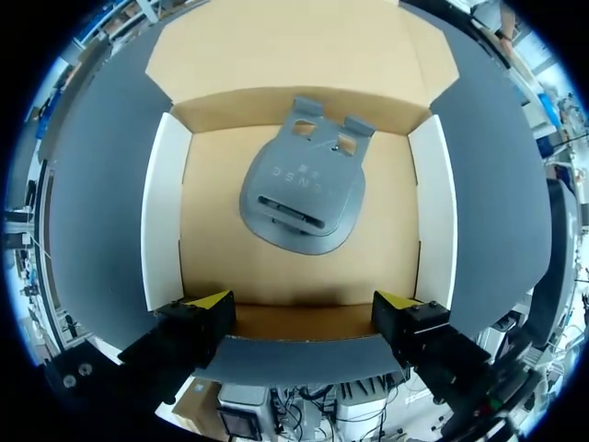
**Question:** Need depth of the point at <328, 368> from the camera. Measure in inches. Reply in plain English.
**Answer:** From the lens, the point at <328, 368> is about 5.2 in away.

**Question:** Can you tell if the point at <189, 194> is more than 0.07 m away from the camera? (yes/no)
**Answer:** Yes.

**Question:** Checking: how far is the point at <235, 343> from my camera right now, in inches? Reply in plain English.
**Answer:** Along the camera's viewing axis, the point at <235, 343> is 5.2 in out.

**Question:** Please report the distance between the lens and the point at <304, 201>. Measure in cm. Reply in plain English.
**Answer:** Looking through the camera, the point at <304, 201> is about 13.6 cm away.

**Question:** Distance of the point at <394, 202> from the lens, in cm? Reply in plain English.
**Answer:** In this image, the depth of the point at <394, 202> is roughly 16.1 cm.

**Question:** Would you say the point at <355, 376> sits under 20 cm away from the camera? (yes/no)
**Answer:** Yes.

